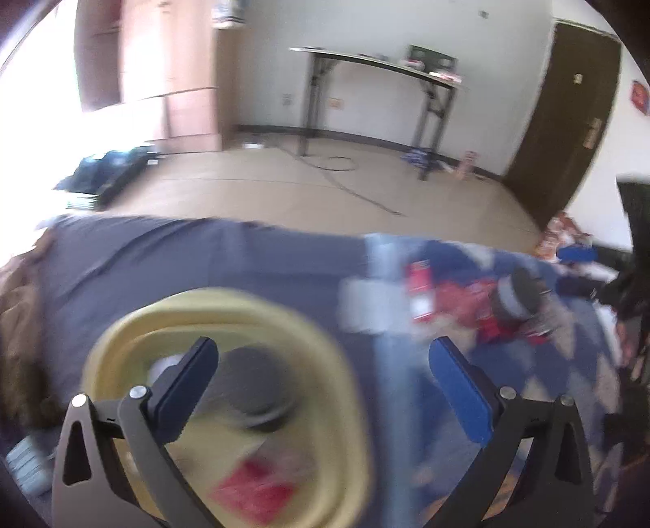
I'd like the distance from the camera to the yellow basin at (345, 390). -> 201 mm
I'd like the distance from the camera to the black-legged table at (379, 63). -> 1132 mm
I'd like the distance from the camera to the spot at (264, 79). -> 1466 mm
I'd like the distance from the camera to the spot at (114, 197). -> 1046 mm
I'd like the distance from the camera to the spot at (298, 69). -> 1423 mm
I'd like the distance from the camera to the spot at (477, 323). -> 275 mm
